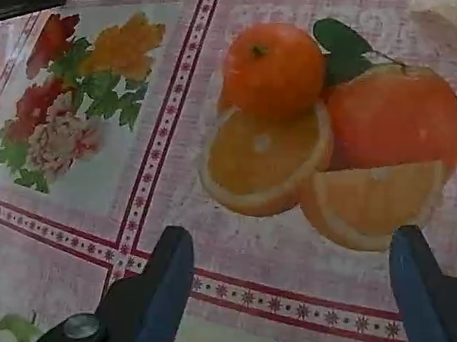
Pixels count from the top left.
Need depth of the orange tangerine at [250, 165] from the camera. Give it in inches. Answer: approx. 6.3 inches
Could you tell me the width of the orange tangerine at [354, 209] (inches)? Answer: approx. 1.0 inches
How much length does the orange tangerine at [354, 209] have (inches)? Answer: approx. 1.6 inches
